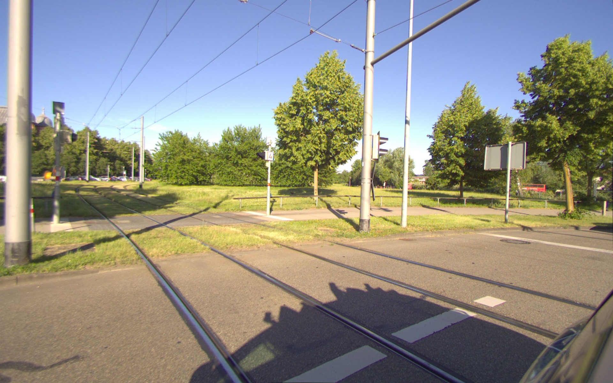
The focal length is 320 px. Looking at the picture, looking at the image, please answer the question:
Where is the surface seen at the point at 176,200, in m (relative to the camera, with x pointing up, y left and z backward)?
(-0.82, 8.68, -21.78)

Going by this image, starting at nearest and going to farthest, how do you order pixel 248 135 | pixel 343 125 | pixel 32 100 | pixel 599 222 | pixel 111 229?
1. pixel 32 100
2. pixel 111 229
3. pixel 599 222
4. pixel 343 125
5. pixel 248 135

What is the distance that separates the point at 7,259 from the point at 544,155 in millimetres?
21817

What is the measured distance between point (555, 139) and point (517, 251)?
1177cm

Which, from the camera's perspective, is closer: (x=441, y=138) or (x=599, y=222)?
(x=599, y=222)

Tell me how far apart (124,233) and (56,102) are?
5.11 meters

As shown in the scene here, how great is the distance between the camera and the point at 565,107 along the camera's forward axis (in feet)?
56.7

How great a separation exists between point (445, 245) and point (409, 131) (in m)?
4.56

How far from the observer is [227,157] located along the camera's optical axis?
166 feet

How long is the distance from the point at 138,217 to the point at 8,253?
7.49 m

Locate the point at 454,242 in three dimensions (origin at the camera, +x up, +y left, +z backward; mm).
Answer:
(-1467, -4274, -8911)

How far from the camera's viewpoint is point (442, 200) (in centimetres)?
2496

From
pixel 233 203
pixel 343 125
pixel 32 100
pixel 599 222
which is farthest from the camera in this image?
pixel 343 125

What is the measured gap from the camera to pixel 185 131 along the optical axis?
50051mm

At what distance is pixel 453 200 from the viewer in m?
24.7

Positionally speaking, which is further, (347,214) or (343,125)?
(343,125)

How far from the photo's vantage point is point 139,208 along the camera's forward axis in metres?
15.9

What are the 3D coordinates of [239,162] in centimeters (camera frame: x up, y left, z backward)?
(359, 928, -4716)

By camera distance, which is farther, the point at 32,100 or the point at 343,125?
the point at 343,125

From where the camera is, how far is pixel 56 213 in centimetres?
1028

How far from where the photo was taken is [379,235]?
9352 millimetres

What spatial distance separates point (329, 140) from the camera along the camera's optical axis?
1975cm

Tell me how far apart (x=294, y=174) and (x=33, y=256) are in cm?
4121
